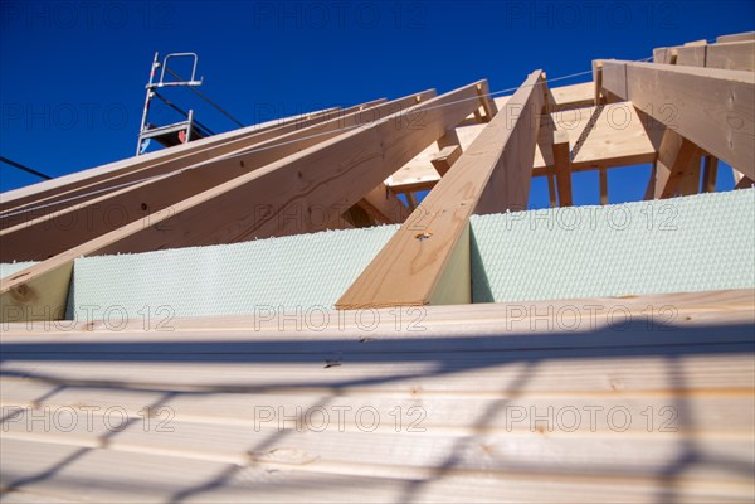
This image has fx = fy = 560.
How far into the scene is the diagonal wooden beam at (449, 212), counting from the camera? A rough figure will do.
approx. 153 centimetres

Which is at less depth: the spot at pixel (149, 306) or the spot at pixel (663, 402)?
the spot at pixel (663, 402)

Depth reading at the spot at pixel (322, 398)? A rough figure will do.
approx. 106 centimetres

